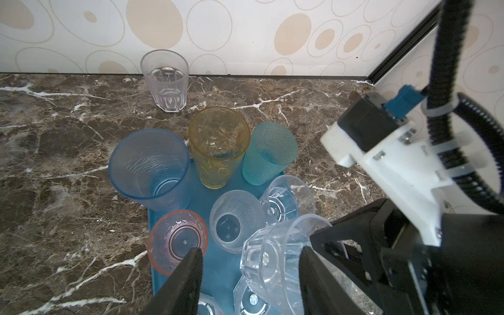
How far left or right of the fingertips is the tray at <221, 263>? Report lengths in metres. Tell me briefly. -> Best guess: 0.046 meters left.
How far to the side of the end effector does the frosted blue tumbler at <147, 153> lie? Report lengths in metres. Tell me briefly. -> 0.137 meters left or so.
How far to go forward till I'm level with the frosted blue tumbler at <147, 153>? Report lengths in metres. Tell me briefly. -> Around 0.159 meters forward.
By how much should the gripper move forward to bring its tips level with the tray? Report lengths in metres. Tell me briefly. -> Around 0.131 meters to go.
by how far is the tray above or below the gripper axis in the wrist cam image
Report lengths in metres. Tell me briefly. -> Target offset 0.193 meters down.
